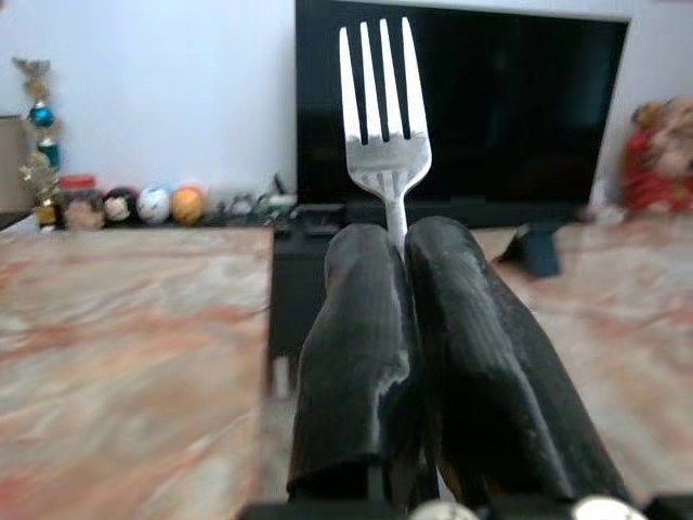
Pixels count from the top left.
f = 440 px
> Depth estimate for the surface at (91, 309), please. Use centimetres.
54.3 centimetres
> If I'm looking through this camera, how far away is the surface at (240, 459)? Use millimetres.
329 millimetres
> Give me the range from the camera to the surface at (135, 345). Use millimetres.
471 millimetres
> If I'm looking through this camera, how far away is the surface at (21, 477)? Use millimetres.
306 millimetres
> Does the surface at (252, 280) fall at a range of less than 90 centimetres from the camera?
yes
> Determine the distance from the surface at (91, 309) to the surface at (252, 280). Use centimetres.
21.0 centimetres
